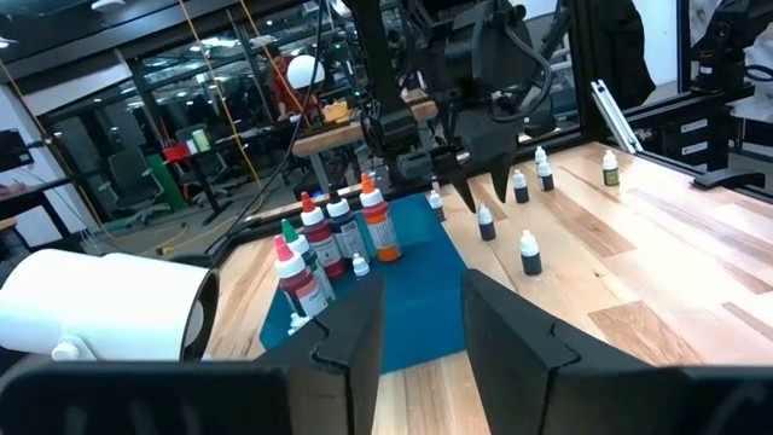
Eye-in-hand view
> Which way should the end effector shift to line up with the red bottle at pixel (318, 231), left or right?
left
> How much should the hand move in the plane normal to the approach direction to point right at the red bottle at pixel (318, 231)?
left 3.9 inches, down 4.8 inches
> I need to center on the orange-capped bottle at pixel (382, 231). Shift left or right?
left
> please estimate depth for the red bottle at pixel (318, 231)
18.9 inches
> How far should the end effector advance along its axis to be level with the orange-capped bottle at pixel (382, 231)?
14.5 inches
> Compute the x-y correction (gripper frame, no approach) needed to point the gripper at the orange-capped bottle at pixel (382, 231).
left 0.8 inches, down 5.0 inches
